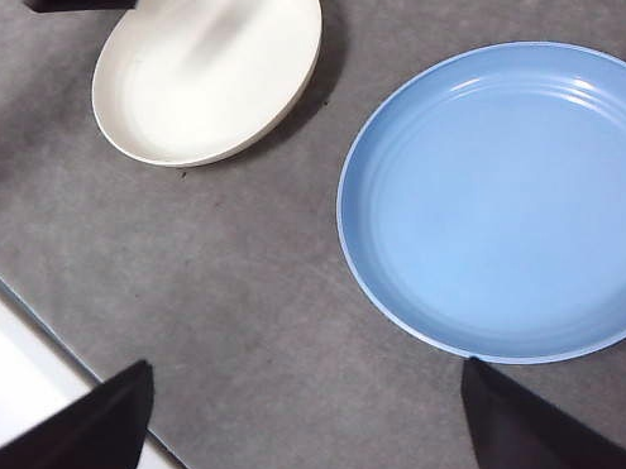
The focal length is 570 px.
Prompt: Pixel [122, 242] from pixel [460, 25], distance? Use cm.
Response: Approximately 29.5cm.

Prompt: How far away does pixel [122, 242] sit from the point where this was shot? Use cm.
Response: Approximately 43.3cm.

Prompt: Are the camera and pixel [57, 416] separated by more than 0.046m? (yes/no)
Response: Yes.

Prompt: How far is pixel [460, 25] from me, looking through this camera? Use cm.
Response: Approximately 41.0cm.

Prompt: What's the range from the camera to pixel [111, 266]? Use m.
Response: Approximately 0.426m.

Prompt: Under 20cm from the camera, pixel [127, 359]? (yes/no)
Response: No.

